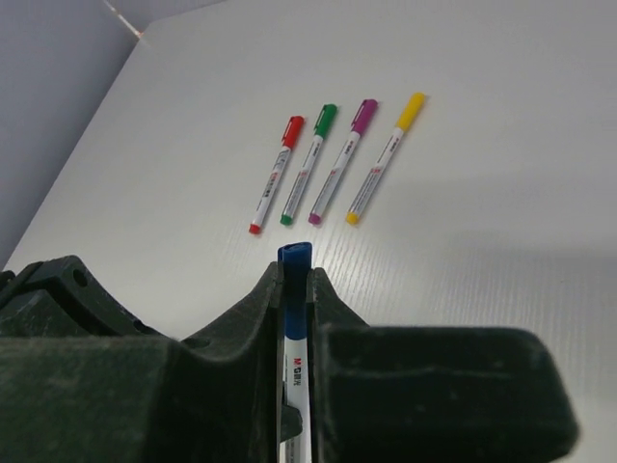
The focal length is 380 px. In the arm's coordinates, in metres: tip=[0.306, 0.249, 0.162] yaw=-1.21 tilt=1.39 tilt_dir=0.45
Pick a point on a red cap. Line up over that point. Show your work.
Red cap: at (294, 127)
Where the gripper would land: (307, 271)
Gap right in the image: about -0.092 m
Gap up in the image: about 0.232 m
Image right, in the arm's axes = (cos(yaw), sin(yaw)) = (cos(-1.21), sin(-1.21)) = (0.353, -0.936)
Image up, in the arm's axes = (-sin(yaw), cos(yaw)) = (0.936, 0.353)
Move = gap right * image right + gap up * image up = -0.092 * (0.353, -0.936) + 0.232 * (0.936, 0.353) = (0.185, 0.168) m
Target = tip + move = (0.306, 0.249) + (0.185, 0.168) = (0.491, 0.417) m
Length of the move = sqrt(0.185^2 + 0.168^2) = 0.250 m
Lined up before moving (within 0.02 m)? 0.250 >= 0.02, so no
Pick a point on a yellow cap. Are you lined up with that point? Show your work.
Yellow cap: at (416, 100)
Where the gripper would land: (307, 271)
Gap right in the image: about 0.037 m
Gap up in the image: about 0.217 m
Image right, in the arm's axes = (cos(yaw), sin(yaw)) = (cos(-1.21), sin(-1.21)) = (0.353, -0.936)
Image up, in the arm's axes = (-sin(yaw), cos(yaw)) = (0.936, 0.353)
Move = gap right * image right + gap up * image up = 0.037 * (0.353, -0.936) + 0.217 * (0.936, 0.353) = (0.216, 0.042) m
Target = tip + move = (0.306, 0.249) + (0.216, 0.042) = (0.522, 0.291) m
Length of the move = sqrt(0.216^2 + 0.042^2) = 0.220 m
Lined up (within 0.02 m)? 0.220 >= 0.02, so no
